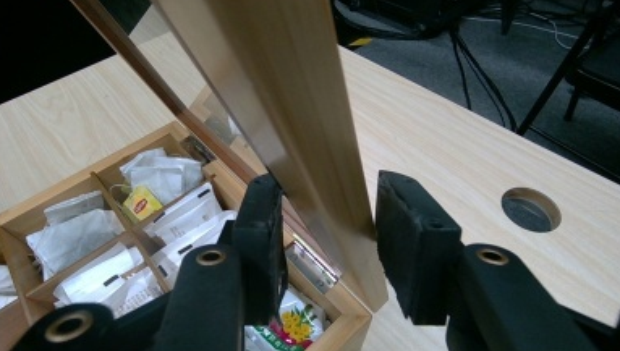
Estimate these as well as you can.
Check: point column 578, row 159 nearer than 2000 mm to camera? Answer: Yes.
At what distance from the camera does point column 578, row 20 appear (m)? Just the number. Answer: 1.719
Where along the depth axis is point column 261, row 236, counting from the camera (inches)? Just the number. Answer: 2.8
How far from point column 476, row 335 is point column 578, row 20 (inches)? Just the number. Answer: 87.2
